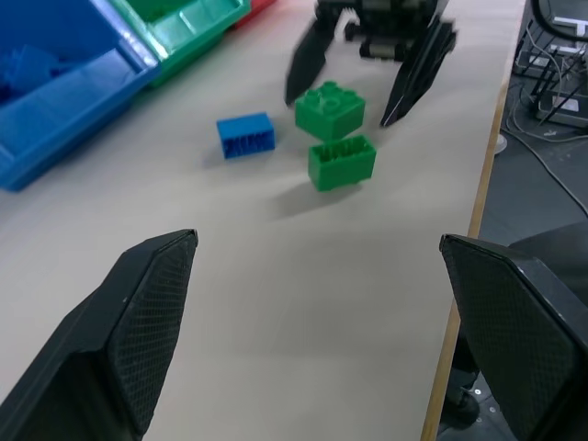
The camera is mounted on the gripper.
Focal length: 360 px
Prompt: Is the x-value of the green block at <337, 163> larger than that of the blue block at <245, 135> in the image?
Response: Yes

Prompt: After rotating the image 360 degrees, is the blue block at <245, 135> on the left or right of the green block at <337, 163>?
Response: Left

